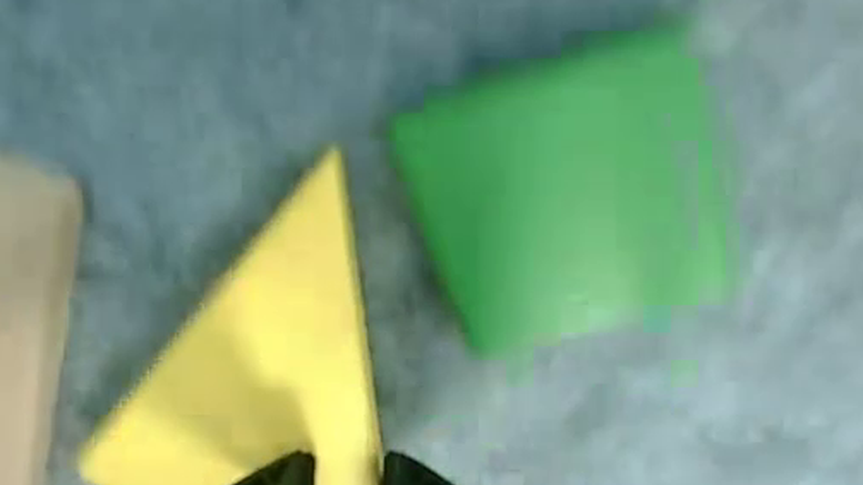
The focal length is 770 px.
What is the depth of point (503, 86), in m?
0.083
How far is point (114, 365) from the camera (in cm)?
11.8
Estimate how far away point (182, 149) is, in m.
0.098
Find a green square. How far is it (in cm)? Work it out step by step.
Pixel: (565, 177)
Opposite edges: (531, 65), (615, 326)
Size in the image = √((615 - 531)² + (326 - 65)²) = 274 px
Actual size ≈ 3.3 cm
Depth = focal length × actual size / size in the image = 770 × 3.3 / 274 = 9.3 cm
